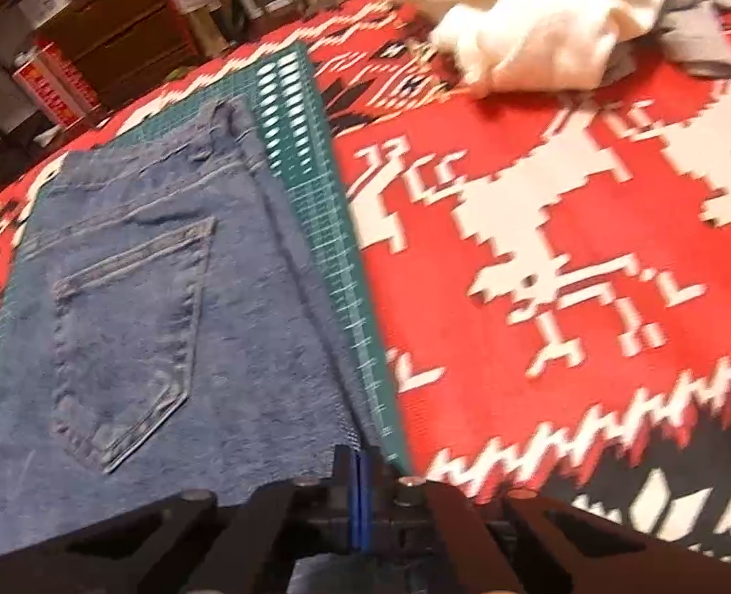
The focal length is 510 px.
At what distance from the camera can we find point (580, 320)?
183mm

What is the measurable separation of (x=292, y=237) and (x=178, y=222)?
3.08 inches

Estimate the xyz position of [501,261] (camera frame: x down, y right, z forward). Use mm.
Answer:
(-15, 58, 209)

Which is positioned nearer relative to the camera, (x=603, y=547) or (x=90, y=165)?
(x=603, y=547)

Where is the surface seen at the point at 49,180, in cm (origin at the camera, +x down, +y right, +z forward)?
(-12.4, -31.7, 42.9)

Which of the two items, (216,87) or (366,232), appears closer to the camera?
(366,232)

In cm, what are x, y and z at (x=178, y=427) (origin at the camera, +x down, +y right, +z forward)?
(5.5, -8.0, 19.9)

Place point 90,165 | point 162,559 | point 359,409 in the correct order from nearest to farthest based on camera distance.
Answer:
point 162,559 → point 359,409 → point 90,165

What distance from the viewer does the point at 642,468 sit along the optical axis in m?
0.14

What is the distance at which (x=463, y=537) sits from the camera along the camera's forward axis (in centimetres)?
7.0

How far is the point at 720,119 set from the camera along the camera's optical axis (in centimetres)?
21.0

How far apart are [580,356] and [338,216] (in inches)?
5.35

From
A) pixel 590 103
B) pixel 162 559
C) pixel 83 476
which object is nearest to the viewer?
pixel 162 559

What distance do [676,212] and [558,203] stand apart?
0.06 meters

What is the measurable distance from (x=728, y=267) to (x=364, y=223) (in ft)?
0.56

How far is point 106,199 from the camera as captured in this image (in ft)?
0.98

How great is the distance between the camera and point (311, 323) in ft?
0.68

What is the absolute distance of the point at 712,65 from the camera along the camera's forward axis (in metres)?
0.22

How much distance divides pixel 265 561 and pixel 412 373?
5.33 inches

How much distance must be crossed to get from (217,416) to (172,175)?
0.17 meters

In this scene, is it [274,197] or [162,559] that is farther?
[274,197]

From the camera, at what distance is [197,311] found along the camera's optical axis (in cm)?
22.8

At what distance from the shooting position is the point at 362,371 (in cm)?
20.0
